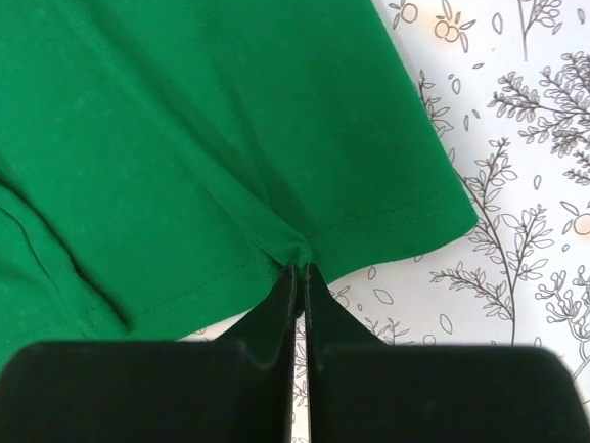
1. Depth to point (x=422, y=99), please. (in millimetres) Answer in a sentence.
Measured from the camera, point (x=422, y=99) is 148 millimetres away.
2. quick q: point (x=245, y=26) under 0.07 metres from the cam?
No
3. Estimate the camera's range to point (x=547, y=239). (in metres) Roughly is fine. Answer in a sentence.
Looking through the camera, point (x=547, y=239) is about 0.16 metres away.
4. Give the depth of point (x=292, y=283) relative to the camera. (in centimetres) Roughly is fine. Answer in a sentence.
The range from the camera to point (x=292, y=283) is 12 centimetres.
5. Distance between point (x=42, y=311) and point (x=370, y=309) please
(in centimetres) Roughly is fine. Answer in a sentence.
Point (x=42, y=311) and point (x=370, y=309) sit about 15 centimetres from each other.
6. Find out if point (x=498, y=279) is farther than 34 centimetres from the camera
No
